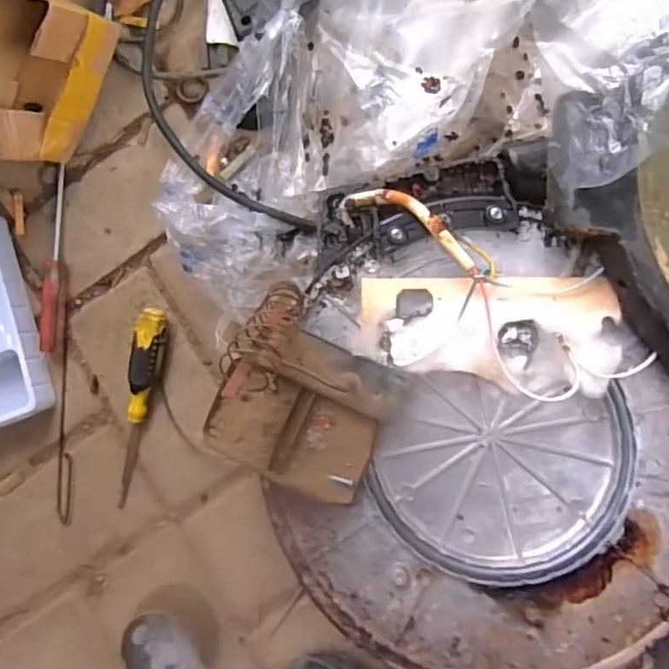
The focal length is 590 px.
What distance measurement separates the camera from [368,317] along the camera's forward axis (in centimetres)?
40.8

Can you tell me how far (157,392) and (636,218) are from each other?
15.13 inches

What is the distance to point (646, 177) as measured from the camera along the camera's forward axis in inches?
14.70

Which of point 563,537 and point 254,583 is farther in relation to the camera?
point 254,583

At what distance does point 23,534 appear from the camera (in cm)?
52.1

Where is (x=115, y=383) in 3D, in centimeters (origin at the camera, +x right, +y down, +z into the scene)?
(-19.0, 3.9, 50.9)

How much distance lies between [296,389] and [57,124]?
0.295 m

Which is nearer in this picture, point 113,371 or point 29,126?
point 29,126

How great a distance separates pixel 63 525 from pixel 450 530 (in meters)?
0.320

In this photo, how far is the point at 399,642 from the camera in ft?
1.420

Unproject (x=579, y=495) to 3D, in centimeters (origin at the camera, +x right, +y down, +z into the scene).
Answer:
(16.3, 10.3, 42.8)

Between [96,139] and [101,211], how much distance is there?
6.5cm

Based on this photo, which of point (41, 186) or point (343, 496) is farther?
point (41, 186)

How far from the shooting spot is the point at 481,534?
1.416 feet

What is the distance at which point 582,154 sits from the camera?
347 mm

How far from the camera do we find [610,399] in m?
0.416

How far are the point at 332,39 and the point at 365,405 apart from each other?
10.76 inches

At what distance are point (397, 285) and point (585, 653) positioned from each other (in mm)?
263

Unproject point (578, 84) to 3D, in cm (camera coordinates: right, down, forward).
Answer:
(14.1, -14.6, 32.7)

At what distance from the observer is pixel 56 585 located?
0.521 m

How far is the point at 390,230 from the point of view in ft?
1.356
